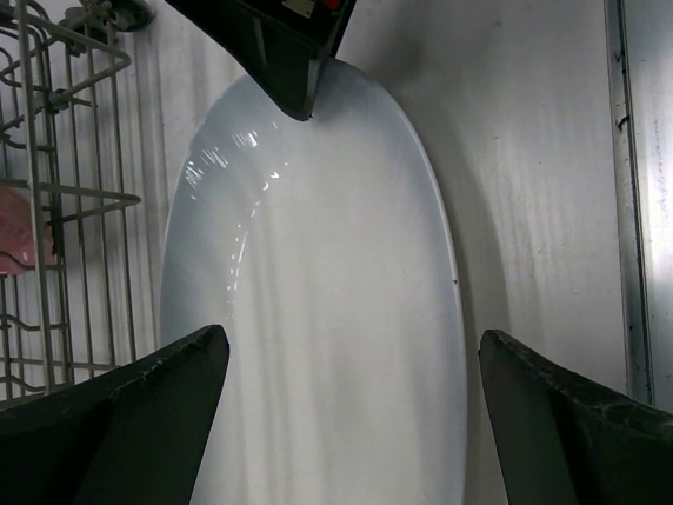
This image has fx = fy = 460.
As a diptych made by cutting this image in two, which panel shows the part of the dish rack at (66,311), right or left?
Answer:
left
From the middle of the image, which direction, right or left, should a sideways sweep go so that it reaches the border having never met the dish rack at (66,311)?
Answer:
right
